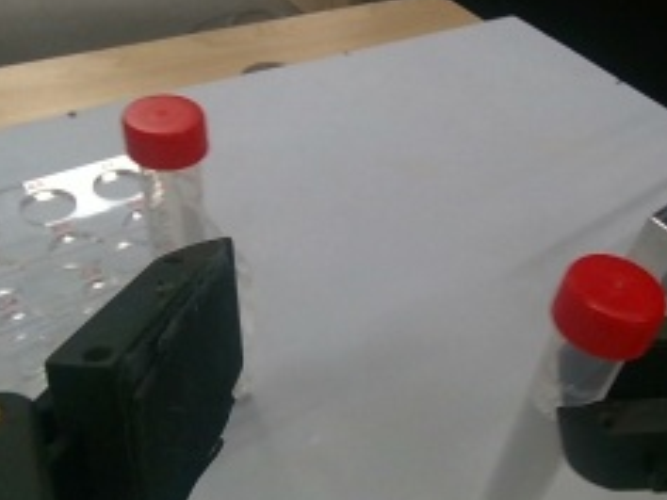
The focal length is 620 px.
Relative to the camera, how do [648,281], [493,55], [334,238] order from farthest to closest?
[493,55], [334,238], [648,281]

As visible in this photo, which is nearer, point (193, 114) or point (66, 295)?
point (193, 114)

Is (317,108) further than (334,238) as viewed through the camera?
Yes

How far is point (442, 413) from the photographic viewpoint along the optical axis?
25.5 cm

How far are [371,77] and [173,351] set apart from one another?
0.40 meters

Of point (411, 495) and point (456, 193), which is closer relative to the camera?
point (411, 495)

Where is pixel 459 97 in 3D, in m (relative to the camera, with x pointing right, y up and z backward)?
(0.093, 0.112, -0.446)

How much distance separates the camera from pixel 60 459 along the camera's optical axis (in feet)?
0.21

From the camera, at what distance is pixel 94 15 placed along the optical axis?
1.94m

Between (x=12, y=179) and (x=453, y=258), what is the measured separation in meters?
0.23

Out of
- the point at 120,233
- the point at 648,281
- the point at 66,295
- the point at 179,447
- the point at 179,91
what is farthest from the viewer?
the point at 179,91

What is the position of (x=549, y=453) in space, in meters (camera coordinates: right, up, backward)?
(0.056, -0.053, -0.152)

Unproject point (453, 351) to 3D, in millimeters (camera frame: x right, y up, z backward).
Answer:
(56, -47, -279)

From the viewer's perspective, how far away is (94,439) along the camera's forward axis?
6.7cm

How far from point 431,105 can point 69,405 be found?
0.40m

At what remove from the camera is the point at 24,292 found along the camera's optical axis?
0.19 meters

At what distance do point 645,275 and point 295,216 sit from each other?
232 mm

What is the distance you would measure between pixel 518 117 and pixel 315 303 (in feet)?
0.78

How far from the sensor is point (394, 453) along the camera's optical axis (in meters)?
0.24

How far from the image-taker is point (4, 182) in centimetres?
33.1

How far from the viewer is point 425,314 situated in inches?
11.56

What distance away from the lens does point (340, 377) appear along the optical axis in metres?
0.26

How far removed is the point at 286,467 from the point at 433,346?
0.09 meters
